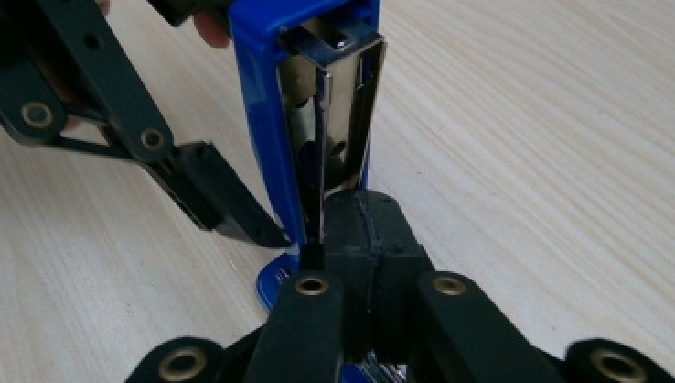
Tell me how far into the scene the shiny metal staple channel sits, measured from the camera. Report lengths in millimeters. A rough figure will do. 103 mm.
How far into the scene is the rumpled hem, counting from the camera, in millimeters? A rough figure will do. No rumpled hem in view.
At what distance from the camera does pixel (388, 112) appear, in millimeters? A rough figure will do. 223 mm.
Along the viewing direction, how far away is pixel (439, 259), in millimeters? A rough figure will do. 185 mm.
